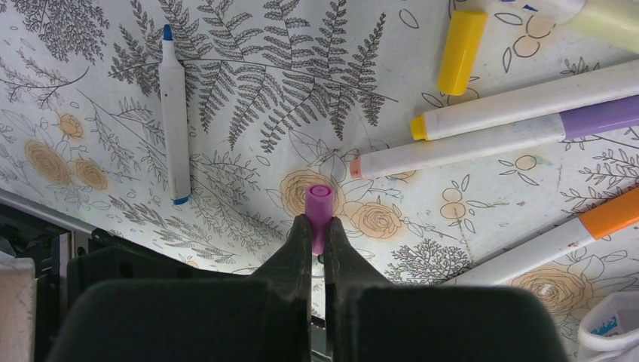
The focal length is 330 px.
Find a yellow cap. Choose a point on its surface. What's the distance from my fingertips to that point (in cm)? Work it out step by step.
Where the fingertips would meet: at (320, 223), depth ~ 14.9 cm
Yellow cap: at (464, 30), depth ~ 12.2 cm
Ahead = object depth - fingertip depth = 12.2 - 14.9 = -2.7 cm
Right of the fingertips ~ 5.4 cm
Down from the fingertips ~ -7.5 cm
Total distance = sqrt(ahead**2 + right**2 + down**2) = sqrt((-2.7)**2 + 5.4**2 + (-7.5)**2) = 9.6 cm
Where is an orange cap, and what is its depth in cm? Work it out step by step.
Position in the image: (611, 216)
Edge pixels: (608, 202), (621, 228)
Size in the image = sqrt((621 - 608)**2 + (228 - 202)**2) = 29 px
True size ~ 1.2 cm
Distance = focal length * true size / size in the image = 330 * 1.2 / 29 = 13.7 cm
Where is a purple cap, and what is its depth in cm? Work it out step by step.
Position in the image: (609, 116)
Edge pixels: (598, 104), (604, 131)
Size in the image = sqrt((604 - 598)**2 + (131 - 104)**2) = 28 px
True size ~ 1.1 cm
Distance = focal length * true size / size in the image = 330 * 1.1 / 28 = 13.0 cm
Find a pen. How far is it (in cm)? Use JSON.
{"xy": [169, 69], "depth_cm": 16.6}
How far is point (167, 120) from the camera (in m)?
0.181
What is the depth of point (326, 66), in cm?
15.2
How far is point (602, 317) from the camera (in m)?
0.164
